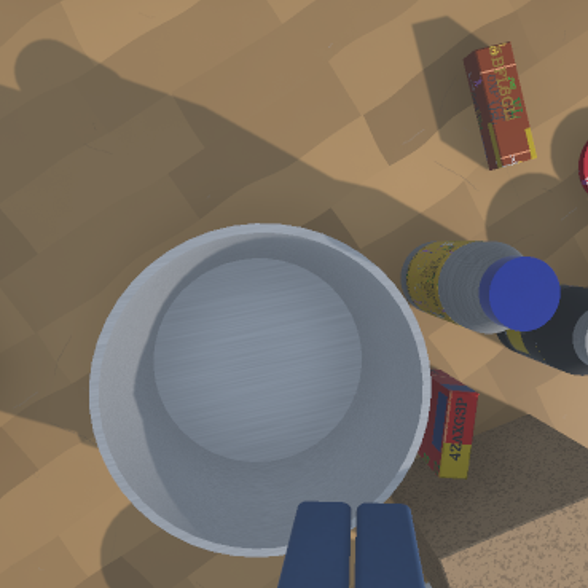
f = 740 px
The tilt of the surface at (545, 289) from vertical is 90°.
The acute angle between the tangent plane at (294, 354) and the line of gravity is 90°.
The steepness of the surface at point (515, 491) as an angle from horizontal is 90°.
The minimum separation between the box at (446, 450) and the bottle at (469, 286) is 3.2 cm.
